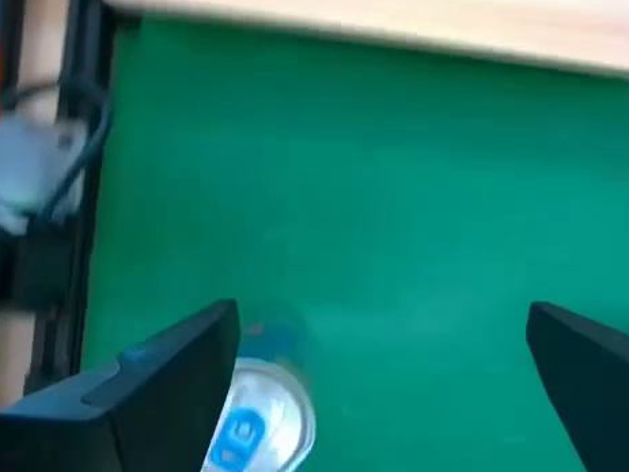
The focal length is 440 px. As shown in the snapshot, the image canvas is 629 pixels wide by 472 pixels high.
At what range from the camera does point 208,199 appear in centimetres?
29.5

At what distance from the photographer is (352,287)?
0.299 m

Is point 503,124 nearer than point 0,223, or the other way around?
point 0,223

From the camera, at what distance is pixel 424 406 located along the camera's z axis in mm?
302

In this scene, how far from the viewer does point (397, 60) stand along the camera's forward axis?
11.66 inches

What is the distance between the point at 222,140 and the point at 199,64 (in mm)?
51

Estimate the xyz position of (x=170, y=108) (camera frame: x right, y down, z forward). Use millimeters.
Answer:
(-93, -83, 293)

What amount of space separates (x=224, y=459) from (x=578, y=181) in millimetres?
289

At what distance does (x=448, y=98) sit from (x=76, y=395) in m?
0.292

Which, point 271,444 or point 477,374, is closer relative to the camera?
point 271,444

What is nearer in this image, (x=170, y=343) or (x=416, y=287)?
(x=170, y=343)

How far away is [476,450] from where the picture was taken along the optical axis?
30.4cm

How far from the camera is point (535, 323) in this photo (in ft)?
0.330

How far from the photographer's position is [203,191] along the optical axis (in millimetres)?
295

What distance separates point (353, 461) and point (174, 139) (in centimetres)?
24.9

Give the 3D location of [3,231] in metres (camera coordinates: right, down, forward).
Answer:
(-0.150, -0.002, 0.222)

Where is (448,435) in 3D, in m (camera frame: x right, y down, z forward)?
(0.096, 0.142, 0.303)

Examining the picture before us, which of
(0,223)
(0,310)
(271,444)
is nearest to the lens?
(271,444)

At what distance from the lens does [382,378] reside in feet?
0.987

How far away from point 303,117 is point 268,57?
0.148 ft

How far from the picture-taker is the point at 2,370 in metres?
0.294

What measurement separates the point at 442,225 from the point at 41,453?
28.1 cm

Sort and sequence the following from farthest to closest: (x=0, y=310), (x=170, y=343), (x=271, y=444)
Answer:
(x=0, y=310)
(x=271, y=444)
(x=170, y=343)
